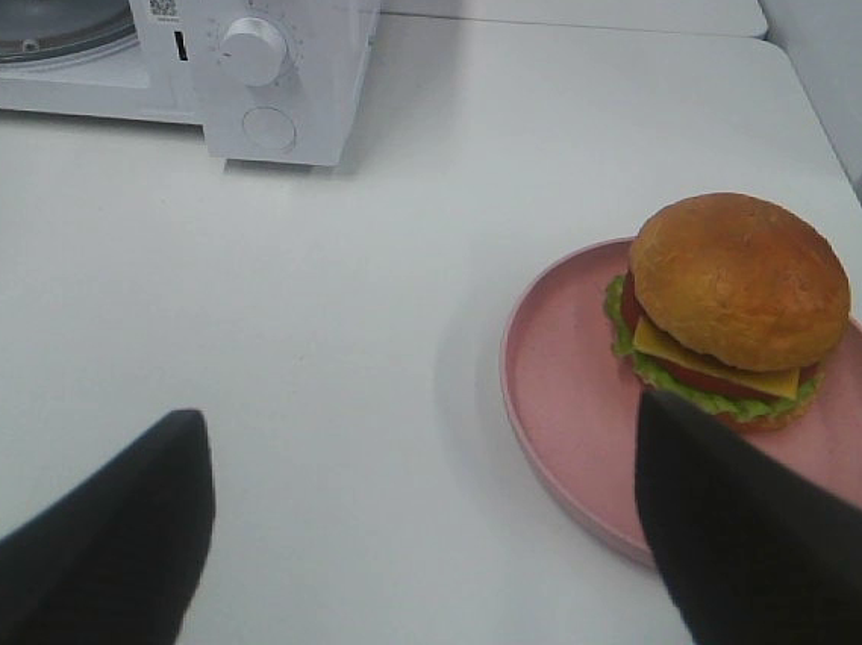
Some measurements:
How far is the burger at pixel (737, 299) from where the fingertips are? In centimeters, please. Round it. Format: JSON
Answer:
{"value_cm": 28}
How far is the salmon-pink plate at pixel (573, 388) from my fingertips? In centimeters, please. Round it. Format: JSON
Answer:
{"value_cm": 31}
